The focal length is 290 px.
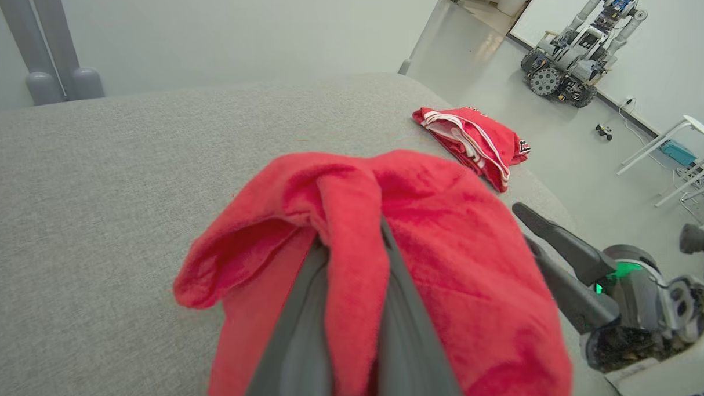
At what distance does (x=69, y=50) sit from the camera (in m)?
0.43

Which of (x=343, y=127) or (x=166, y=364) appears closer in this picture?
(x=166, y=364)

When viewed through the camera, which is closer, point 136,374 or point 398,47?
point 136,374

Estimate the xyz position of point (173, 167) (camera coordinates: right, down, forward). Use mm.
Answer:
(-163, -28, 250)

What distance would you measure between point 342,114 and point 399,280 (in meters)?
0.36

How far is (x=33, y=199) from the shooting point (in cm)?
19.3

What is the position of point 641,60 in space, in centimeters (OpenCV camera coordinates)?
(276.0, -131.6, 255.3)

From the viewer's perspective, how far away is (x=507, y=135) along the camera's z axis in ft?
1.58

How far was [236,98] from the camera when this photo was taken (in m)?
0.36

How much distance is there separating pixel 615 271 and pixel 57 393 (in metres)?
0.36

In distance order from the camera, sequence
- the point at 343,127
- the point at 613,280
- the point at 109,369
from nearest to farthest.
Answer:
the point at 109,369
the point at 613,280
the point at 343,127

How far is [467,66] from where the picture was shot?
7.818ft

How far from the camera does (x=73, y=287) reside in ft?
0.56

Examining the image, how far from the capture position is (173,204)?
0.748 ft

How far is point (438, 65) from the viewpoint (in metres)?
2.17

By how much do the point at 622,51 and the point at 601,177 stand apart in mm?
1778

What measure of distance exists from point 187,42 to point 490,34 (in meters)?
3.83

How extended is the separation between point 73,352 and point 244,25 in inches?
25.37

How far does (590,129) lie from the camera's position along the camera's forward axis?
2.37 meters

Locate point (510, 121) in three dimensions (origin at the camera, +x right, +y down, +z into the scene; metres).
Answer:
(1.072, -0.519, 1.892)

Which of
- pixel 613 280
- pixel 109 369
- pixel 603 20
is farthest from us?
pixel 603 20

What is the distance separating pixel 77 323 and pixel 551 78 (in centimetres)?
306.1

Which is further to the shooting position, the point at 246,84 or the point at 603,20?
the point at 603,20
